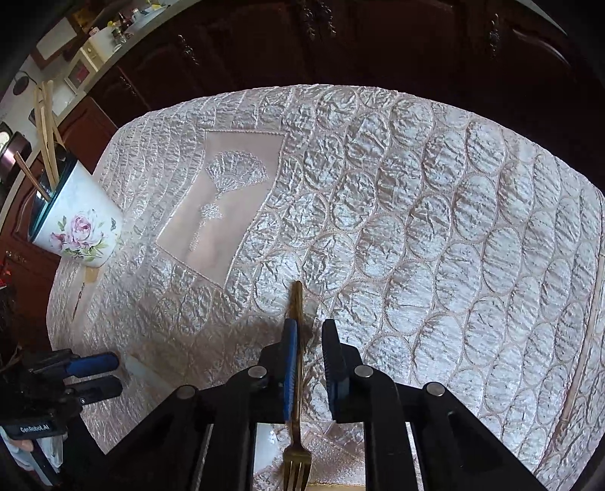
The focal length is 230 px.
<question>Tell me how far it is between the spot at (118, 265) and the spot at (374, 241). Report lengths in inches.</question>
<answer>10 inches</answer>
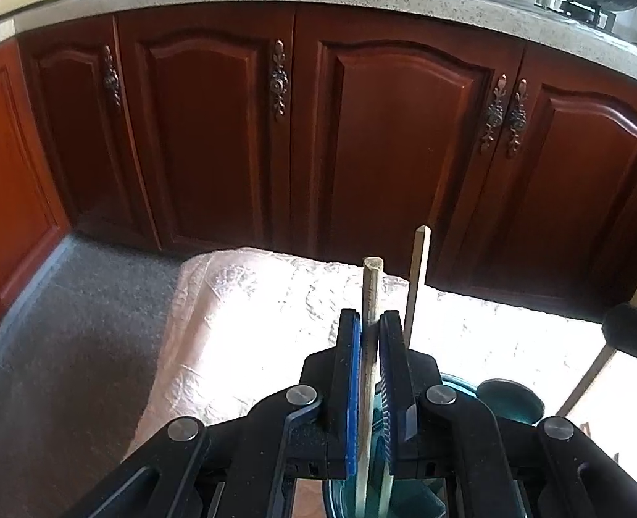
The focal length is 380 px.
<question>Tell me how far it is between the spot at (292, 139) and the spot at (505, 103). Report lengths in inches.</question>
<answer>16 inches</answer>
